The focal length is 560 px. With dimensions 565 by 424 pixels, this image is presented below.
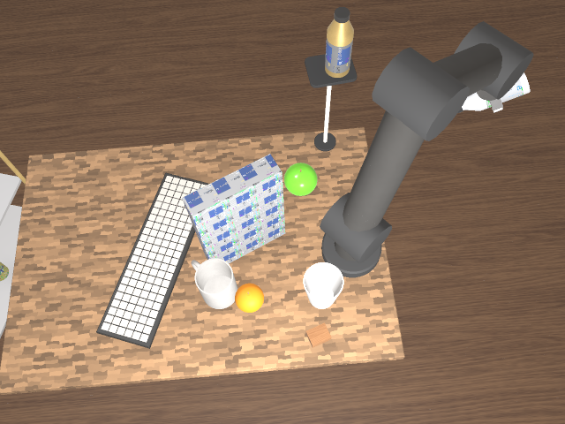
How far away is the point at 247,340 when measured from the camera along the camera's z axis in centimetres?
127.1

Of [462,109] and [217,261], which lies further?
[462,109]

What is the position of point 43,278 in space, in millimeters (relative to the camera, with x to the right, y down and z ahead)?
(-575, 160, 1350)

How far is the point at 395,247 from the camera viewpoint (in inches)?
91.67

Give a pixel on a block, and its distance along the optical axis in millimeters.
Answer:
(318,335), 1251 millimeters

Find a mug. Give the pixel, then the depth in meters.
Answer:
(215,282), 1.330 meters

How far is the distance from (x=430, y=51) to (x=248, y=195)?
199.6 cm

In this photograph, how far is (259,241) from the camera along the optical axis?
4.404 ft

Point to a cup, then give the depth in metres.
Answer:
(323, 284), 1.320 metres

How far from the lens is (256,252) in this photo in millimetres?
1365

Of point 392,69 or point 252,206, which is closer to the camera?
point 392,69

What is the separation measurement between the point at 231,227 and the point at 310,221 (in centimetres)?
26.7

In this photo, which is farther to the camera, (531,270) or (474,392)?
(531,270)

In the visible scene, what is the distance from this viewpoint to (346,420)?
203.8cm

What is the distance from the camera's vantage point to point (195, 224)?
1.105 m

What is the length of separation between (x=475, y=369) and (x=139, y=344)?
4.513ft

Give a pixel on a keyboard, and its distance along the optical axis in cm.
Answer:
(152,266), 134.1 cm

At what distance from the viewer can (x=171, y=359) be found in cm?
125.7

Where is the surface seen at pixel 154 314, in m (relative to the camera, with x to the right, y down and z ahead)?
(-0.293, 0.236, 1.285)

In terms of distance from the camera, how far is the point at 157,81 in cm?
274.4

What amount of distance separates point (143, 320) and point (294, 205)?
1.502ft
